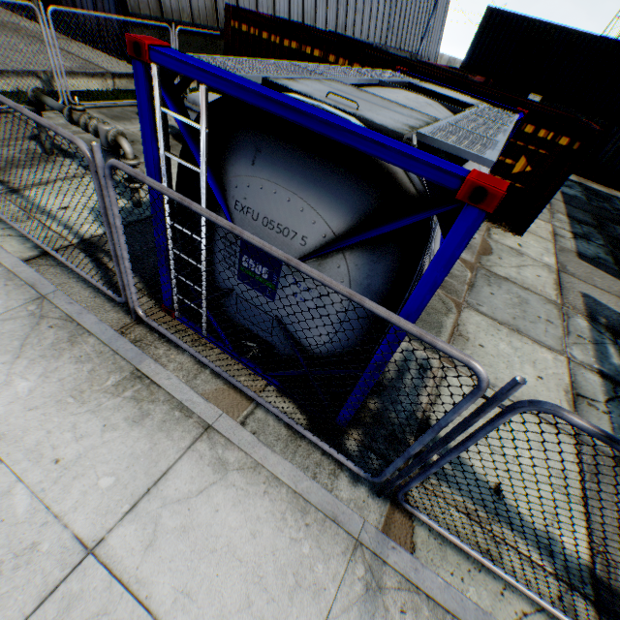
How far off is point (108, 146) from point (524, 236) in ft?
36.8

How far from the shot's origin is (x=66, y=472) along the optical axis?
2.84m

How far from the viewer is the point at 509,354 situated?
5496 millimetres

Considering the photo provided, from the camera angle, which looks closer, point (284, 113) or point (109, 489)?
point (284, 113)

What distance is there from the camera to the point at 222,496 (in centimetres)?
298

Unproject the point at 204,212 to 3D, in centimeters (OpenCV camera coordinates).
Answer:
(-82, -76, 243)

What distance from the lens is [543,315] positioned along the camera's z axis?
6.70 m

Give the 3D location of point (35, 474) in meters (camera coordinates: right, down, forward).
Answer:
(-2.46, 1.47, 2.78)

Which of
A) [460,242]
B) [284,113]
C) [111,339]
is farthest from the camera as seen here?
[111,339]

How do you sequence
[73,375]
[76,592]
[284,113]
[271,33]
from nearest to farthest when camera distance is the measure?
[284,113], [76,592], [73,375], [271,33]

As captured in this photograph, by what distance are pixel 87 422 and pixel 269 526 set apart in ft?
6.91

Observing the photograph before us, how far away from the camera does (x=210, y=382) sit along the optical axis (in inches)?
150

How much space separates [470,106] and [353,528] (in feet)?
21.7

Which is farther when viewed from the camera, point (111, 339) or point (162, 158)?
point (111, 339)

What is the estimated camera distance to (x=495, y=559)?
3.13 m

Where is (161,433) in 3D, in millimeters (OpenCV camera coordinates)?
(-1563, 1298, 3258)

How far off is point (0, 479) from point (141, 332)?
1876 mm

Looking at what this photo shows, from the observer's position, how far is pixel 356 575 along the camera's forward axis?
279cm

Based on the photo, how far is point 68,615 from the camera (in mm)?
2244

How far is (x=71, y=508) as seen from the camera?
8.76 ft

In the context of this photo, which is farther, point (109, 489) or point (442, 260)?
point (109, 489)

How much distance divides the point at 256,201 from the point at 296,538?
3078 millimetres

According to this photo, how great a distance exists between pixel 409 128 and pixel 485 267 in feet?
20.6
